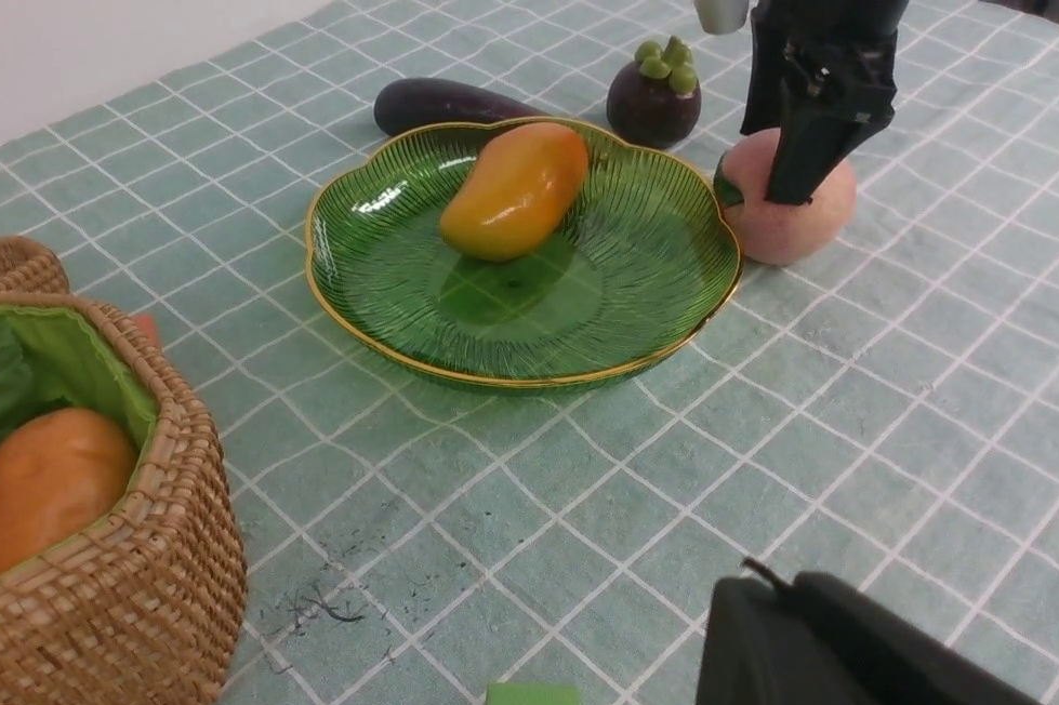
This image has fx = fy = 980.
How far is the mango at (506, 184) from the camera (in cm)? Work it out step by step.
Physical size ≈ 5.8 cm
Edge pixels: (474, 165), (562, 219)
Apparent size = √((562 − 474)² + (219 − 165)²) = 103 px
Depth = focal length × physical size ÷ apparent size = 980 × 5.8 ÷ 103 = 55.2 cm
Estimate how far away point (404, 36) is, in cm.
77.3
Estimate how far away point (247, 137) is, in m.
0.667
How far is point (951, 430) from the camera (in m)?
0.470
